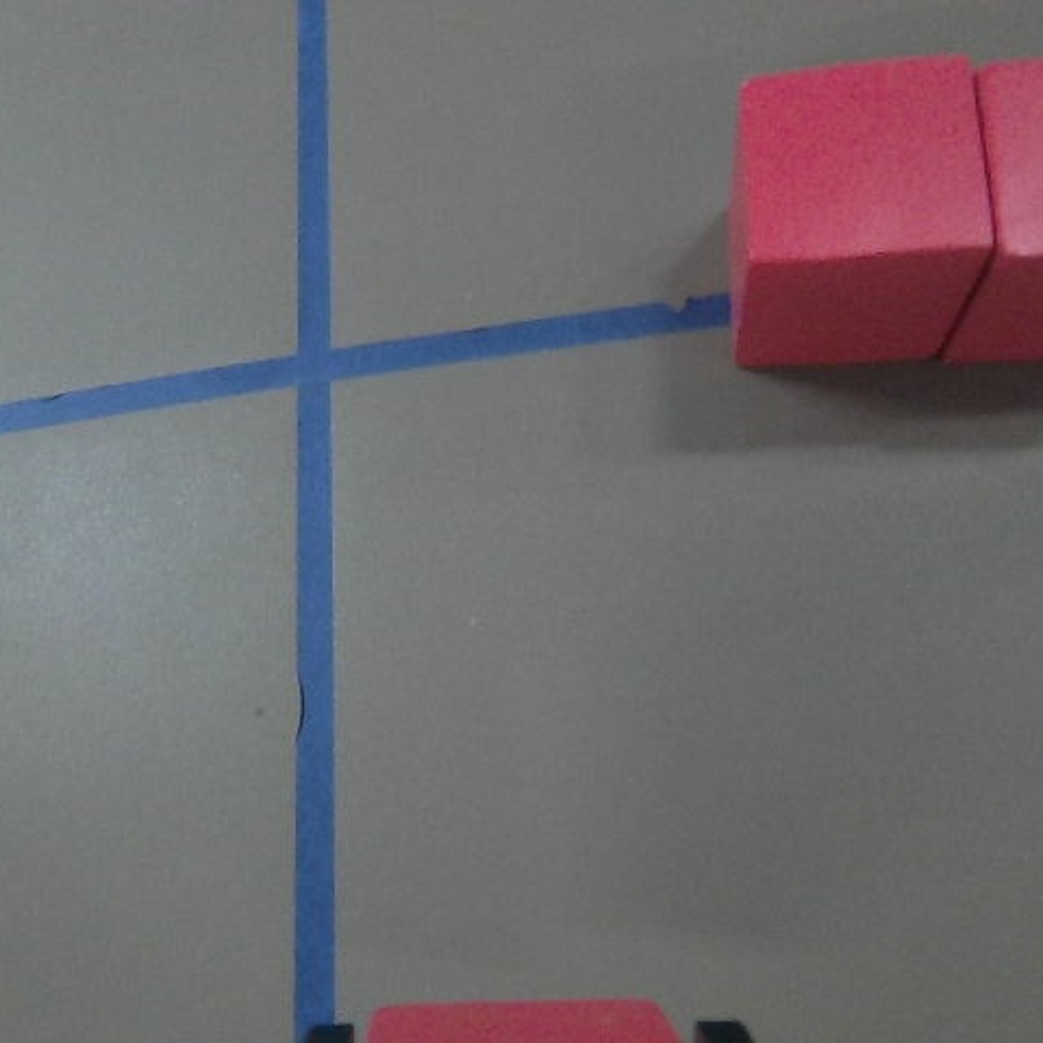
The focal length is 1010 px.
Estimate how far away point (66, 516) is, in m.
0.288
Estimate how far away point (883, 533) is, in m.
0.250
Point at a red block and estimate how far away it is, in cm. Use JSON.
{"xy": [861, 237], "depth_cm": 21.2}
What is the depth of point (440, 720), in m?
0.255
